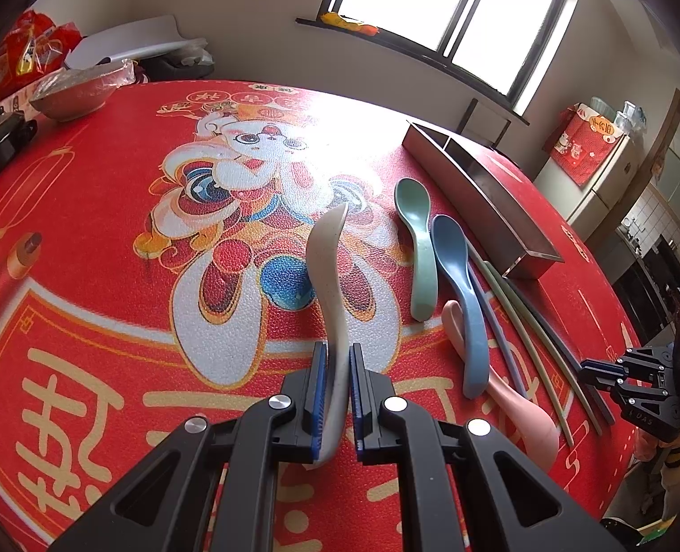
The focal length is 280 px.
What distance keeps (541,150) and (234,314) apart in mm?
2302

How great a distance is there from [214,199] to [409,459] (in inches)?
7.71

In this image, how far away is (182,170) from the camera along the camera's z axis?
0.194 meters

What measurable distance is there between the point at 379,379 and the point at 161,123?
1.163ft

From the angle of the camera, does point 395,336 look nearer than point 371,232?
Yes

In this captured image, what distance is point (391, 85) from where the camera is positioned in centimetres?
109.8

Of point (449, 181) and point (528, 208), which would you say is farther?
point (528, 208)

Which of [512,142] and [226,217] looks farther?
[512,142]

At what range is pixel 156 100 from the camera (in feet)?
0.962

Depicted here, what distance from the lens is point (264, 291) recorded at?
0.479ft

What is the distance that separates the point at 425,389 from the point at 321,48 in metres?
1.312

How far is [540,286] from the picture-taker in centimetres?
25.3

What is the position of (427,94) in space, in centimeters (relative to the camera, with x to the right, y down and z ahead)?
(45.8, -94.7, 115.7)

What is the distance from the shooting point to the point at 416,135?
34.7 cm

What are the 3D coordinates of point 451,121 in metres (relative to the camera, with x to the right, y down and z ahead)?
(0.642, -0.887, 1.303)

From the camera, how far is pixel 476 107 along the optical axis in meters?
1.238

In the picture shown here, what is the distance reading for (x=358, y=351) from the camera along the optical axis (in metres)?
0.113
